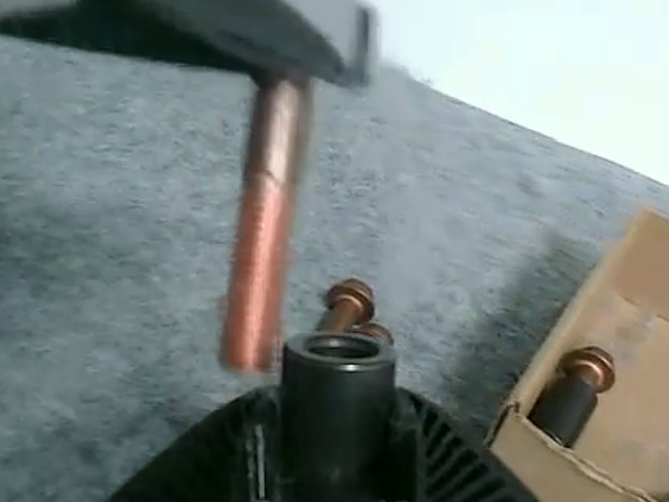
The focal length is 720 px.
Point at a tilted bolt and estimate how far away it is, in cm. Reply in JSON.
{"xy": [266, 222], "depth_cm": 10.9}
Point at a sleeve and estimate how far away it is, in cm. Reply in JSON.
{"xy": [330, 448], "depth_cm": 11.2}
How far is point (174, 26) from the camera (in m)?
0.108
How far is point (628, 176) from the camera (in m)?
0.470
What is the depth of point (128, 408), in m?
0.237
